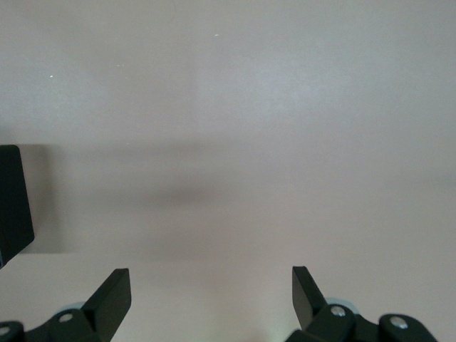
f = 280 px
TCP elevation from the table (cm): 42.8
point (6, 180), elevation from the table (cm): 6.2
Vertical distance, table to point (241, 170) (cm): 0.0
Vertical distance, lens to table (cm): 57.5
